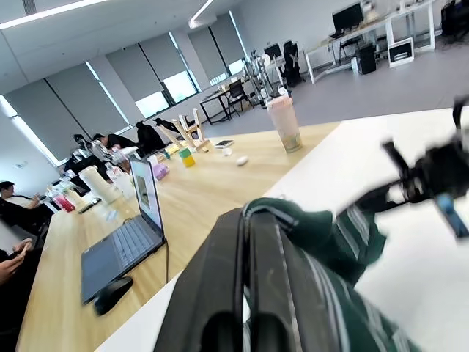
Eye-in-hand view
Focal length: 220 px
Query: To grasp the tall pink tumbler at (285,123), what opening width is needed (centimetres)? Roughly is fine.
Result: 7 centimetres or so.
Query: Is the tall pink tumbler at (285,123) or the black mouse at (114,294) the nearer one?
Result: The black mouse sits closer.
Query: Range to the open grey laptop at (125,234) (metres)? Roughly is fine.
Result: It's 0.74 metres away.
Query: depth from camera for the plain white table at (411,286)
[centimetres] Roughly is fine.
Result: Depth: 28 centimetres.
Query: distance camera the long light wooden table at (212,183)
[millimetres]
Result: The depth is 808 millimetres.
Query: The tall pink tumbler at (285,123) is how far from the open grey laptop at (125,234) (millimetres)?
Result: ~639 millimetres
